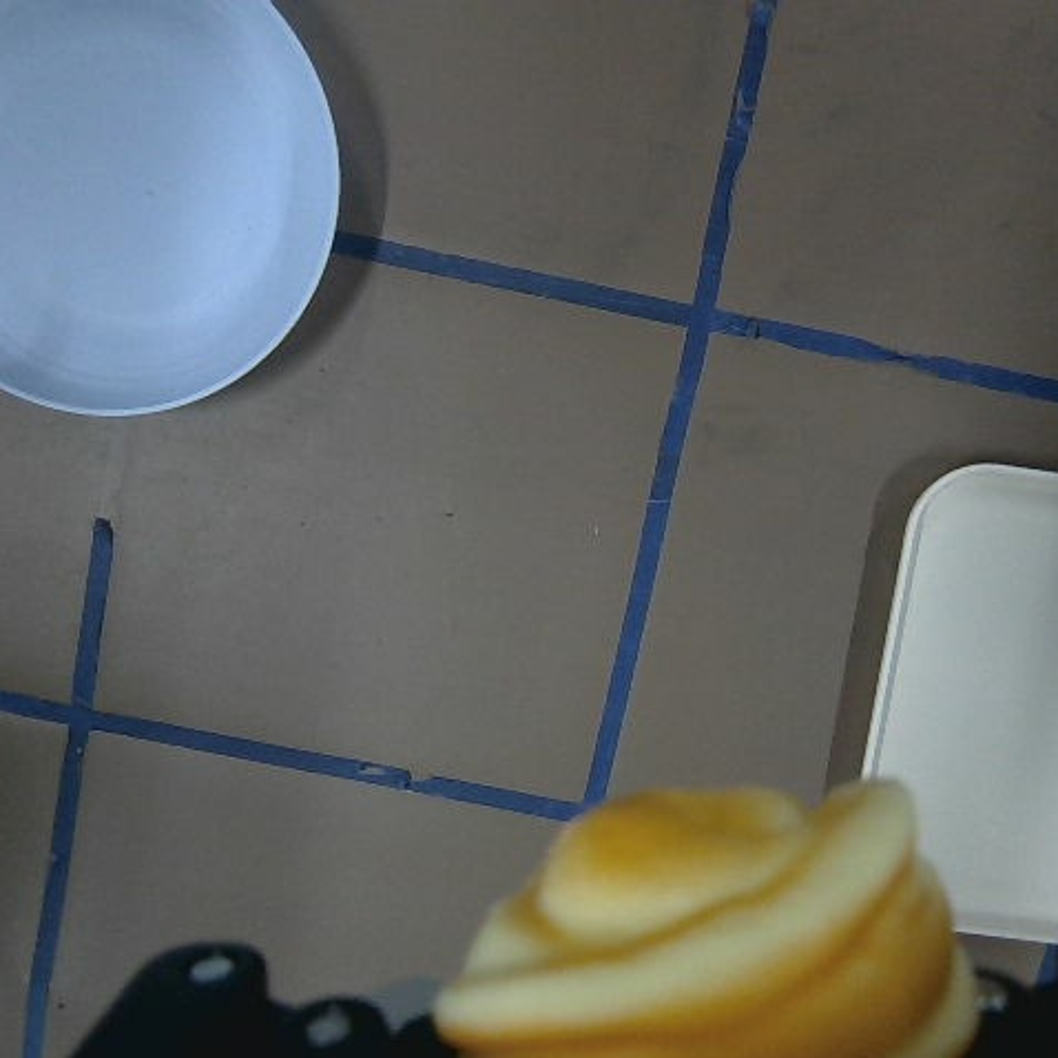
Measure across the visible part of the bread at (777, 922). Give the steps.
Real span ≈ 5.8 cm
Opposite edges: (485, 922), (950, 922)
Span in pixels = 950 - 485 = 465 px
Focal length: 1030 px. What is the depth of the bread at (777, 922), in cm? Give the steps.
Depth = focal length · real span / span in pixels = 1030 · 5.8 / 465 = 12.8 cm
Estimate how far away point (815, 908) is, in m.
0.12
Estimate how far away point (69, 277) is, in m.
0.45
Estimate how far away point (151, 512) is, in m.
0.47
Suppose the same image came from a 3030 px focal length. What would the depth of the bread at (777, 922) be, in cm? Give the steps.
Depth = focal length · real span / span in pixels = 3030 · 5.8 / 465 = 37.8 cm
